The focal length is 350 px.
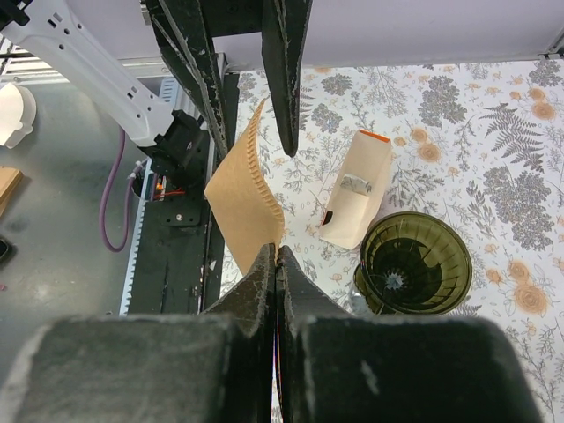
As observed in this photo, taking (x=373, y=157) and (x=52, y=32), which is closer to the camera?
(x=52, y=32)

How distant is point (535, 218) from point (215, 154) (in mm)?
563

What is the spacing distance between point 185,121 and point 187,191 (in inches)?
5.52

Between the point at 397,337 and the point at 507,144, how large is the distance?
71.7cm

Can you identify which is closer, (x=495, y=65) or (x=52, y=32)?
(x=52, y=32)

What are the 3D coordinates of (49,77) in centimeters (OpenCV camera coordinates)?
(-51.6, -30.2, 76.4)

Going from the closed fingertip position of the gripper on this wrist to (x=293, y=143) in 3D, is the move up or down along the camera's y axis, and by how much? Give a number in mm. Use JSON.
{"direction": "up", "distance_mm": 53}

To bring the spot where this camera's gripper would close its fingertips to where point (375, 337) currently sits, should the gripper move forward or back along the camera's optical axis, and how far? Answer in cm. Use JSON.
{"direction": "back", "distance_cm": 11.7}

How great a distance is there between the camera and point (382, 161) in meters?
0.518

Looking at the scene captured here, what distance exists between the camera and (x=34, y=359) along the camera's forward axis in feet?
0.104

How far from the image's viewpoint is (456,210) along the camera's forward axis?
571 millimetres

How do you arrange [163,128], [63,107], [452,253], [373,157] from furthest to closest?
[63,107]
[373,157]
[163,128]
[452,253]

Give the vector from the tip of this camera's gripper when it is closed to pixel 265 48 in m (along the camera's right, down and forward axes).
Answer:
(-0.006, -0.103, 0.029)

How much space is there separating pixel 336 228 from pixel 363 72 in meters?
0.353

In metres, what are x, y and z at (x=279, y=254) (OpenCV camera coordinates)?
(0.000, 0.016, 0.133)

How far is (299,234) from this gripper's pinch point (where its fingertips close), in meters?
0.426

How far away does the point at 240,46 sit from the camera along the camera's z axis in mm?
741

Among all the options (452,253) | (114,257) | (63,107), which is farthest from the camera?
(63,107)

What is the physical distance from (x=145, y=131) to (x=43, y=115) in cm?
41.5

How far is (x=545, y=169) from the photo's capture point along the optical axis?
58.9 cm

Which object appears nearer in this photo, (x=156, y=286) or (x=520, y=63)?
(x=156, y=286)

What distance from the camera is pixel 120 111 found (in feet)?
1.465

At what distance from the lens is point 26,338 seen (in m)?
0.532

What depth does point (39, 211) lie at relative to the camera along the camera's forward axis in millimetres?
627

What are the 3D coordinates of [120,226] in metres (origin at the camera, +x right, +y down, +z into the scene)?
(-0.280, 0.025, 0.600)

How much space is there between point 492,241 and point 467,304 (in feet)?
0.372

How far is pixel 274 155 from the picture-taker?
0.641 m
